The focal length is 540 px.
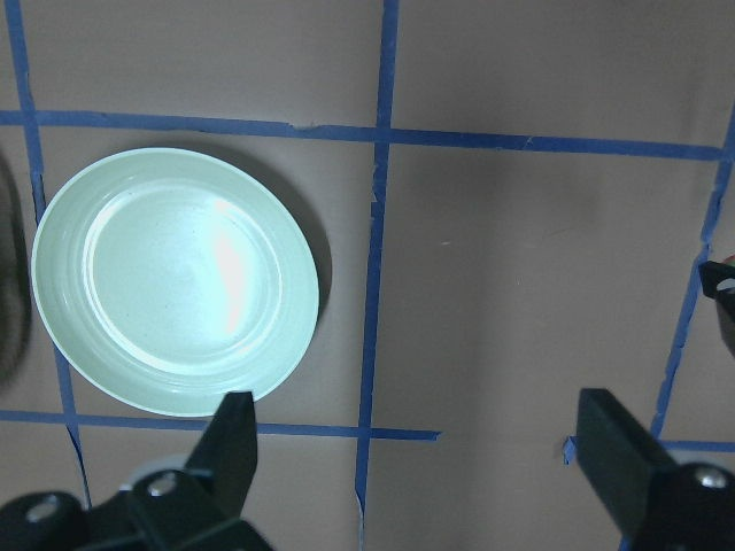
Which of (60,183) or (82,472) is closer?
(60,183)

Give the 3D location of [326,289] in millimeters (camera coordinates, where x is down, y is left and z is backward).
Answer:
(11, 36, -397)

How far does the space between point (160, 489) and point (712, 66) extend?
40.2 cm

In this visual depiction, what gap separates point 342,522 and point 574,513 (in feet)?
0.661

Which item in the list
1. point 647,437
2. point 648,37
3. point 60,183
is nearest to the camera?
point 647,437

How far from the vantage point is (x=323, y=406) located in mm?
429

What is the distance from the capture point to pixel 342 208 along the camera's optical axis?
377mm

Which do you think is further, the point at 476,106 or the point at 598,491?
the point at 476,106

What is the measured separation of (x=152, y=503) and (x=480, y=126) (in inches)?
12.59

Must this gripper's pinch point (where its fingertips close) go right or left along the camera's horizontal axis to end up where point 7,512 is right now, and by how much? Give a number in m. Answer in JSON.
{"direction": "left", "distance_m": 0.075}

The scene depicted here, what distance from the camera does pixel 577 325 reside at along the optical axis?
1.333ft

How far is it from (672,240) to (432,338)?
18.7cm

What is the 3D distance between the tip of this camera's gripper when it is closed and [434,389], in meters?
0.272

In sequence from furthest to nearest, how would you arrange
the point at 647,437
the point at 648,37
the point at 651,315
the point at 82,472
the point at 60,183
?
the point at 82,472
the point at 651,315
the point at 60,183
the point at 648,37
the point at 647,437

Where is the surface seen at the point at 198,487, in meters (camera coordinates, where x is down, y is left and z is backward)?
(0.040, 0.033, -0.101)

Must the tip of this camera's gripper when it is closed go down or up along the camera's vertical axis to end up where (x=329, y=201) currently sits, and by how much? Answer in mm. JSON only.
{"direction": "up", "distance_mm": 90}

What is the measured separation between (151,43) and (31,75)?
83 millimetres

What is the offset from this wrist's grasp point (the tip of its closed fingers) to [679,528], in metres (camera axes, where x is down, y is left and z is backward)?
(0.001, -0.035, 0.077)

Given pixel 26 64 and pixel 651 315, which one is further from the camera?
pixel 651 315

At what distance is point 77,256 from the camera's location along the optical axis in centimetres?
37.6

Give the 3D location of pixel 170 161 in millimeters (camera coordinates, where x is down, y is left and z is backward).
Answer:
(-74, 134, -350)

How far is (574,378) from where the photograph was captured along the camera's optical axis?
42.1 centimetres

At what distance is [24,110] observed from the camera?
0.356 meters

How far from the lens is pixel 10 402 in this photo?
427 mm

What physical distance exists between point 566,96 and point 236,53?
0.714 ft

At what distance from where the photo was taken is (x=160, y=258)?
382 millimetres

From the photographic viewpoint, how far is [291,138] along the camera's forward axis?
14.25 inches
